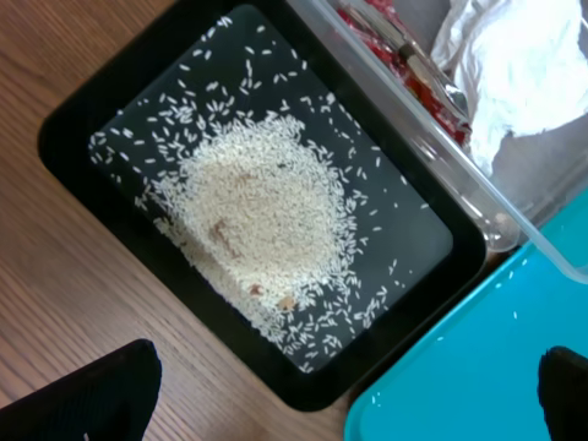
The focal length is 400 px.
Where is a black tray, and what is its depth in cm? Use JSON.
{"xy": [308, 391], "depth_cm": 31.1}
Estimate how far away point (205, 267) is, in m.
0.308
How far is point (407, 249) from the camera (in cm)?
31.9
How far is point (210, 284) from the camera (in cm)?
31.0
